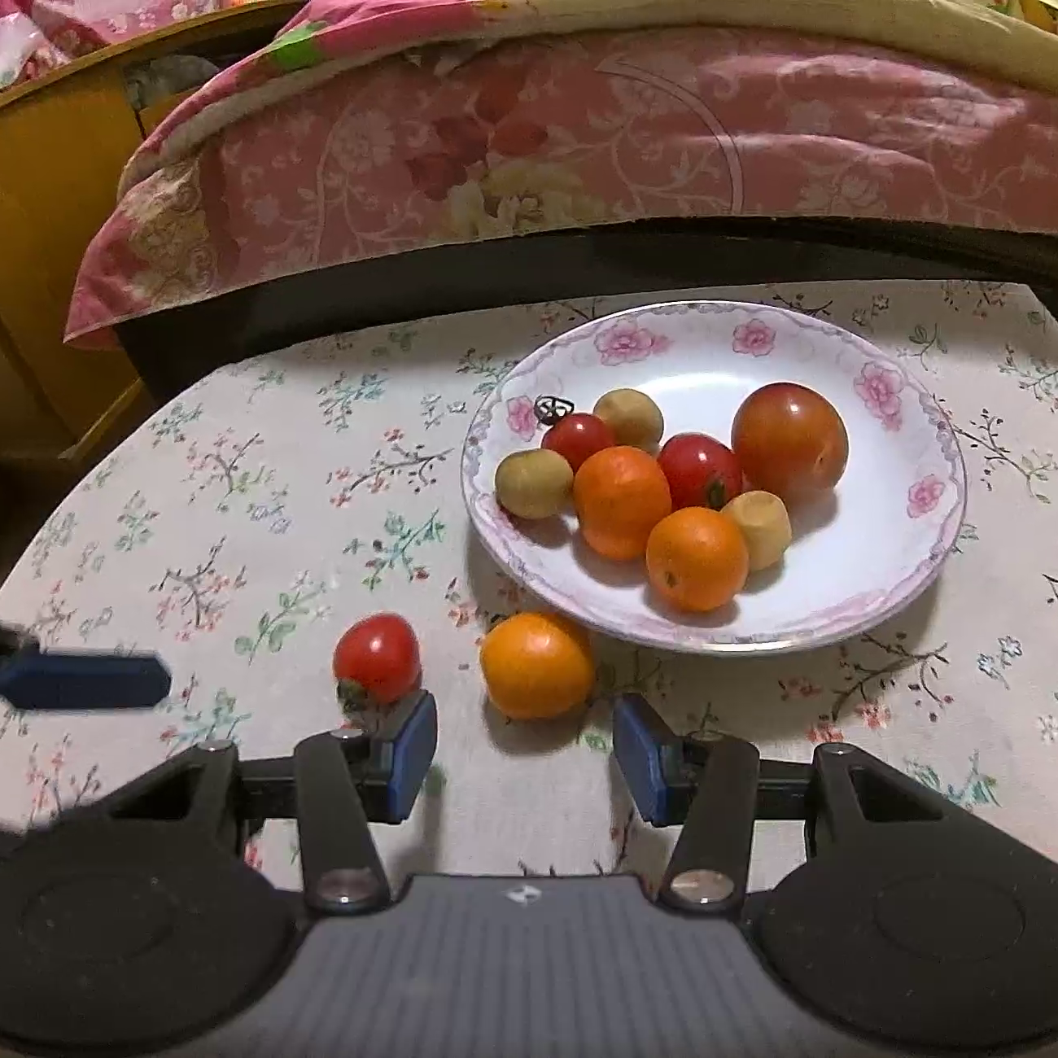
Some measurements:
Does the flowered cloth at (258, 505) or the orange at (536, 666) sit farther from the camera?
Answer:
flowered cloth
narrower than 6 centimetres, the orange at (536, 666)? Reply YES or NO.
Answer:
YES
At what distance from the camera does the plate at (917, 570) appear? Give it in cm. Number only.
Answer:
14.9
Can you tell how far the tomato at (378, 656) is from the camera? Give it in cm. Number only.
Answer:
18.3
